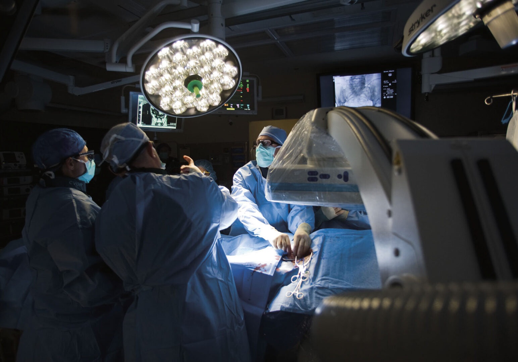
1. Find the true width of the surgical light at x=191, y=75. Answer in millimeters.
roughly 537mm
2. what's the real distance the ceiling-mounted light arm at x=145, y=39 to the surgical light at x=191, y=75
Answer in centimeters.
~35cm
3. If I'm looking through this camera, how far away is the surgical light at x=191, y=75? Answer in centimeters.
Its depth is about 180cm.
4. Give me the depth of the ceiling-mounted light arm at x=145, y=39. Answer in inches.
Roughly 74in from the viewpoint.
